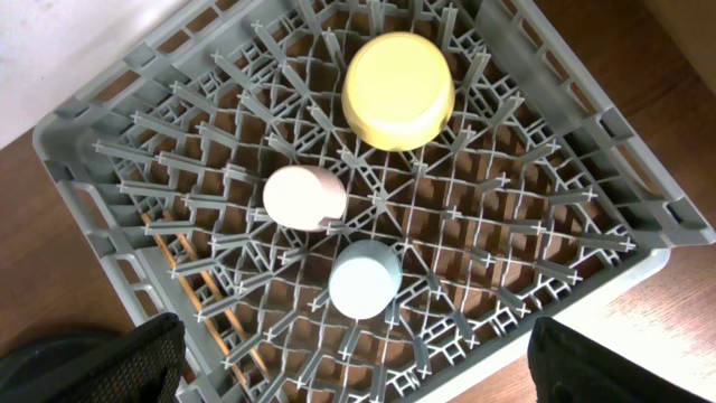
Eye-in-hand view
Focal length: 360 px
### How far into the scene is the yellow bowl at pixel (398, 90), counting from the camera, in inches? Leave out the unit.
13.6

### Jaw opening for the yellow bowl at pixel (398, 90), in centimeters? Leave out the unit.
10.7

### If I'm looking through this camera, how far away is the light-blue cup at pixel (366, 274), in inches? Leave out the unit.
12.9

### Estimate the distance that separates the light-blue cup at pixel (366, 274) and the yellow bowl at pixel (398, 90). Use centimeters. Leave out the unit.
17.5

